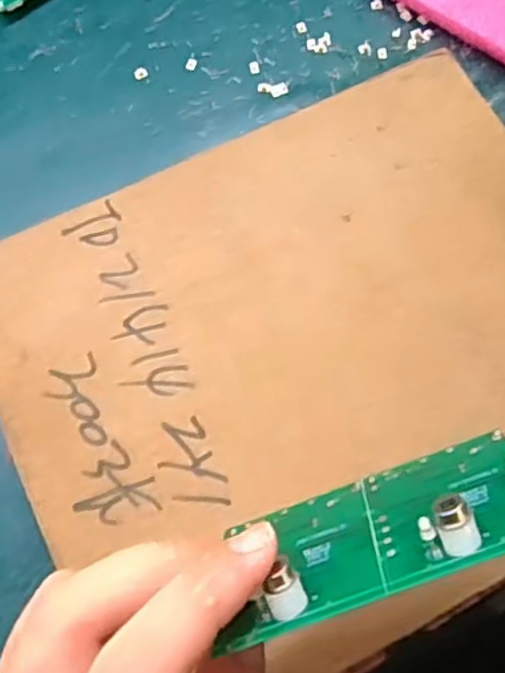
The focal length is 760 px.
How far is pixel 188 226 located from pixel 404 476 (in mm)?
157

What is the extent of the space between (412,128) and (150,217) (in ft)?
0.428

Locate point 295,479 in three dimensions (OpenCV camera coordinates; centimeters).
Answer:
(1.7, 5.5, 30.8)

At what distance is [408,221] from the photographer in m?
0.337

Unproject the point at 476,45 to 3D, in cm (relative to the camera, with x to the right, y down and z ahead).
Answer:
(11.7, -15.1, 37.4)

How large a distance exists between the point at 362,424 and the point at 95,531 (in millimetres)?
110

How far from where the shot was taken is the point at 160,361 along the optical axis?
0.323 metres

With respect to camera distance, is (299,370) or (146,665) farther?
(299,370)

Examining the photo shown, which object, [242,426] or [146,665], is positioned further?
[242,426]

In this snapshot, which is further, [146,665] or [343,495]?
[343,495]

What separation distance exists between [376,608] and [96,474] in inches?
4.77

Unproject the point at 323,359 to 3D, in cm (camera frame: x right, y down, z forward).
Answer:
(3.0, 0.9, 31.9)

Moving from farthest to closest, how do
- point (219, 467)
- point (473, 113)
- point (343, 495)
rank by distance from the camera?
point (473, 113) > point (219, 467) > point (343, 495)

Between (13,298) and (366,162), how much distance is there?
167 millimetres

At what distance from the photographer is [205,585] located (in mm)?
183

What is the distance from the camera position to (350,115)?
35.0 cm

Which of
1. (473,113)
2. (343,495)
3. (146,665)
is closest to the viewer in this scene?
(146,665)

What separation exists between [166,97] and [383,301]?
0.153m

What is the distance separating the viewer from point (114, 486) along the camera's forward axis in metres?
0.310

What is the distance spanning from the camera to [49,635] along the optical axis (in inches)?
7.42

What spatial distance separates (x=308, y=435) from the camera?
31.2 centimetres

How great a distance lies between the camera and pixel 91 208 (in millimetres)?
339

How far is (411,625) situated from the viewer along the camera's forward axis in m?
0.300
